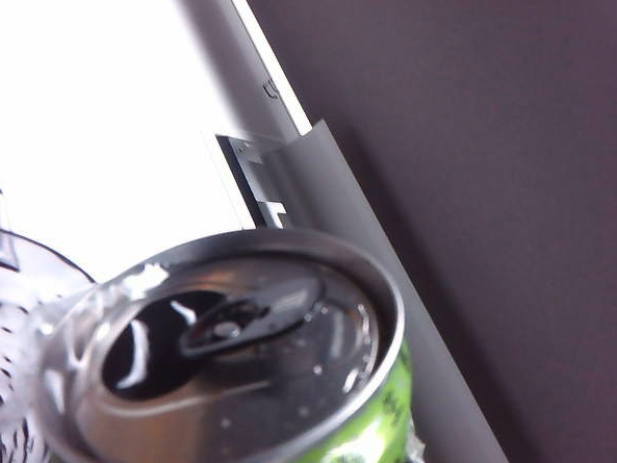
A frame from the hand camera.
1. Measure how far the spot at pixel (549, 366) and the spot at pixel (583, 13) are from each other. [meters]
0.267 metres
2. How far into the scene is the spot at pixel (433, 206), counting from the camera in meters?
0.418 metres
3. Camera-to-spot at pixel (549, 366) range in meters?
0.359 metres
